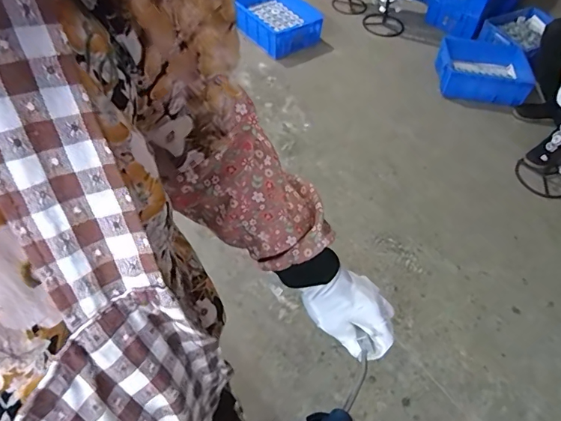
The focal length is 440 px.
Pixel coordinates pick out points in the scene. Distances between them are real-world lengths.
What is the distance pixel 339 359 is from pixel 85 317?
3.826 feet

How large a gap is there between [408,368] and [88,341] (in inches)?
47.42

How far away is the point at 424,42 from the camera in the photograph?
218.7 centimetres

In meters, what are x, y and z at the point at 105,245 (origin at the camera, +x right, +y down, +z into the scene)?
(-0.057, 0.011, 0.150)

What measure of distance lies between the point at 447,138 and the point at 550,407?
106.3 centimetres

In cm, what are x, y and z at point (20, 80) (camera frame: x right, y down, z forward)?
(-7.0, -3.5, 12.5)

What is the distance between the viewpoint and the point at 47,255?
140 mm

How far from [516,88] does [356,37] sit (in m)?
0.851

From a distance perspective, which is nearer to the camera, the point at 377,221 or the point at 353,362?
the point at 353,362

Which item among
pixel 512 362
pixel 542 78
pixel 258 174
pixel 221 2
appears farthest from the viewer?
pixel 542 78

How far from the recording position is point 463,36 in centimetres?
218.6

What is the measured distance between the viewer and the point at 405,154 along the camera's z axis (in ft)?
5.655

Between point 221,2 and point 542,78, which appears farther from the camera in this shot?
point 542,78

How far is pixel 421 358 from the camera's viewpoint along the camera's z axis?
1221mm

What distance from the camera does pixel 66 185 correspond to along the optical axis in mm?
138

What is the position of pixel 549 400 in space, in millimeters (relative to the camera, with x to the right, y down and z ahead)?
(736, 520, 1143)

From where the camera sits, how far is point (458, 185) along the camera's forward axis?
163.9cm

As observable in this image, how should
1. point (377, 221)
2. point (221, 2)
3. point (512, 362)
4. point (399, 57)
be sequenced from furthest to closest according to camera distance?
1. point (399, 57)
2. point (377, 221)
3. point (512, 362)
4. point (221, 2)

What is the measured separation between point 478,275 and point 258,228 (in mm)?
1188

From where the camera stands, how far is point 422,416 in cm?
113.6

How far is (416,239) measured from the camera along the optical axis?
4.886ft

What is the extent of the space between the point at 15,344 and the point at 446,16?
256.7 cm
